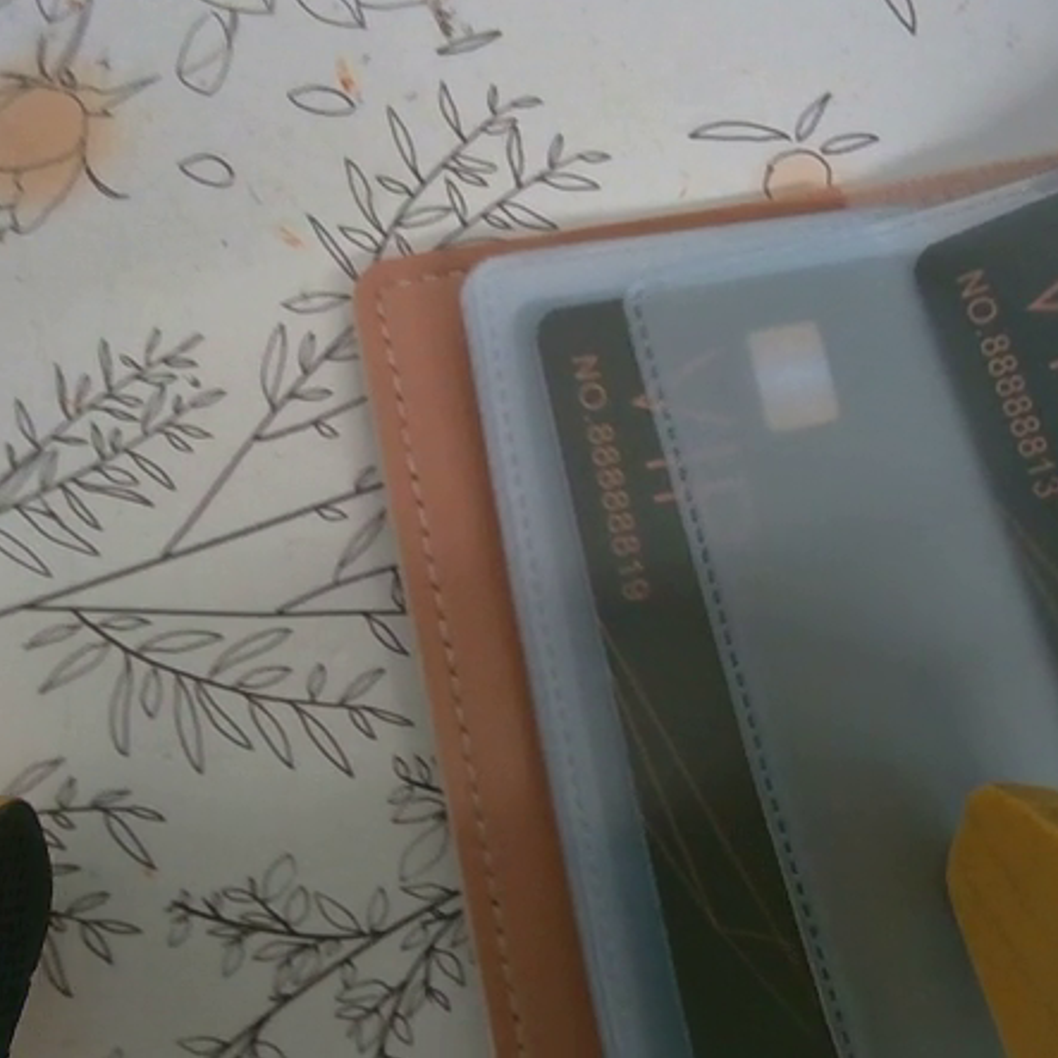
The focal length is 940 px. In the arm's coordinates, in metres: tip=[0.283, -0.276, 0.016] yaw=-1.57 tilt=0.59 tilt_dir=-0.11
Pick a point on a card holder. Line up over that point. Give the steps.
Card holder: at (440, 705)
Going straight down, the gripper lands at: (491, 825)
Error right in the picture ≈ -0.005 m
Error up in the picture ≈ 0.012 m
Picture right, in the arm's axes = (cos(yaw), sin(yaw)) = (cos(-1.57), sin(-1.57)) = (0.001, -1.000)
Picture up, in the arm's axes = (-sin(yaw), cos(yaw)) = (1.000, 0.001)
Move = error right * picture right + error up * picture up = -0.005 * (0.001, -1.000) + 0.012 * (1.000, 0.001) = (0.012, 0.005) m
Target = tip + move = (0.283, -0.276) + (0.012, 0.005) = (0.295, -0.271) m
Distance to move = sqrt(0.012^2 + 0.005^2) = 0.013 m
Already lined up (within 0.02 m)? 0.013 < 0.02, so yes
